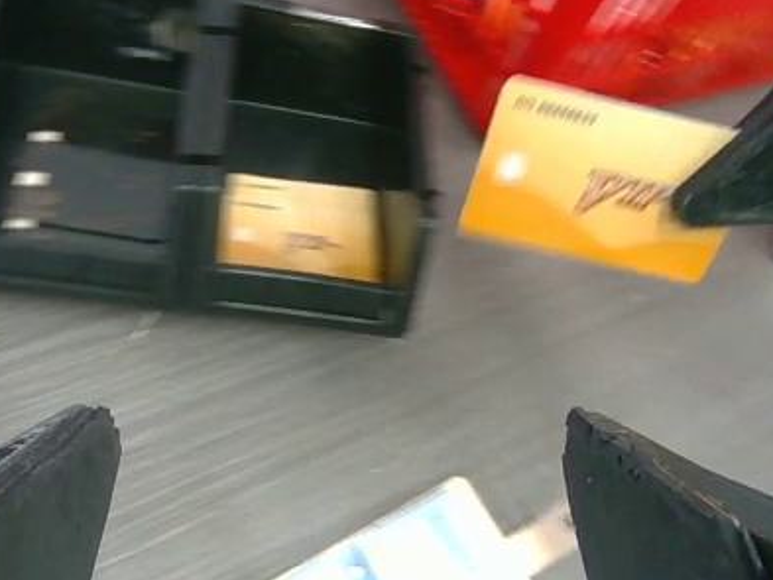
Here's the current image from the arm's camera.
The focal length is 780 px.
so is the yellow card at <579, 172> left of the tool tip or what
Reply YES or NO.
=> NO
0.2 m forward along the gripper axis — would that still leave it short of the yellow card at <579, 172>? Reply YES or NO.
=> NO
